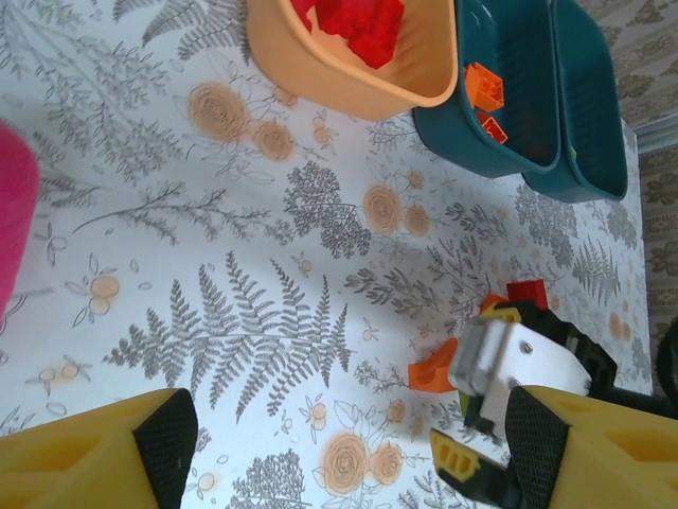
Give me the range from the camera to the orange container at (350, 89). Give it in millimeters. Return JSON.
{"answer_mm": 282}
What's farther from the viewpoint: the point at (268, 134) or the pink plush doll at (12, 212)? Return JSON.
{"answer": "point at (268, 134)"}
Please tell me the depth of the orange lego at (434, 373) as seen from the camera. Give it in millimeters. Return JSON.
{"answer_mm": 315}
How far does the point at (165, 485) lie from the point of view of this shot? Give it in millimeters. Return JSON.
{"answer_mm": 80}
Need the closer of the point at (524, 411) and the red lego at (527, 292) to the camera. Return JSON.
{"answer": "point at (524, 411)"}
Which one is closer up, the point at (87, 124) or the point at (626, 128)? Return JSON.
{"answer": "point at (87, 124)"}
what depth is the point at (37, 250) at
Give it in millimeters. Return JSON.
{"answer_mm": 199}
